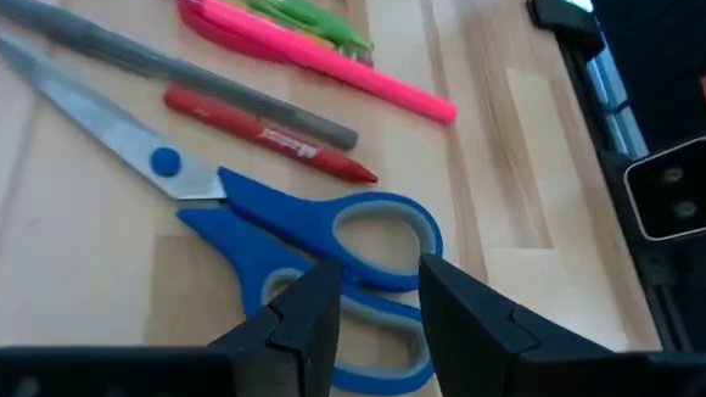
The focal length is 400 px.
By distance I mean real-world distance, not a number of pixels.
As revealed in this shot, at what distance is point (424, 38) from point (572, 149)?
10.7 centimetres

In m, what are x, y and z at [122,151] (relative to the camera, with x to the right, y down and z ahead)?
(-0.081, -0.016, 0.137)

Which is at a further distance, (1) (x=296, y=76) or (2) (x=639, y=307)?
(2) (x=639, y=307)

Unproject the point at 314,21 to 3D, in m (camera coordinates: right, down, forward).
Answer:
(-0.018, -0.083, 0.186)

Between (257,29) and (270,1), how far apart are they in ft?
0.08

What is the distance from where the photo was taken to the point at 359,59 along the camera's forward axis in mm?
197

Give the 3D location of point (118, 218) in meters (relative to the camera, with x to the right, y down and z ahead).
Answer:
(-0.078, 0.007, 0.130)

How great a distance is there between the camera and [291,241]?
0.466 feet

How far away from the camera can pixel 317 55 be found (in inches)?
7.04

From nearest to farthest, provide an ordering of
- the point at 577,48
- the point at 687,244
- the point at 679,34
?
the point at 687,244, the point at 577,48, the point at 679,34

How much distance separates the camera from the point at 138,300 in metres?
0.12

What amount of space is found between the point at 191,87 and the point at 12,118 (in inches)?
2.33

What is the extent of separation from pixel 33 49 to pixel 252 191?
9.6 cm

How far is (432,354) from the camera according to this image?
0.307ft

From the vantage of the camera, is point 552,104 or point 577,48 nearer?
point 552,104

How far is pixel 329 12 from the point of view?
0.666 ft

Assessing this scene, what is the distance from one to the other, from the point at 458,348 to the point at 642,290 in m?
0.18

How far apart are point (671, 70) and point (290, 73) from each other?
2.18m

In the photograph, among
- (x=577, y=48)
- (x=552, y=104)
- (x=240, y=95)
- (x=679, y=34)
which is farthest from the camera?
(x=679, y=34)

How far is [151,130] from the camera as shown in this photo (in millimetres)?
144

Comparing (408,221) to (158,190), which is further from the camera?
(408,221)

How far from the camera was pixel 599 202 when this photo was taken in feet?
0.72

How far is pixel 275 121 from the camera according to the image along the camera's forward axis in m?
0.16
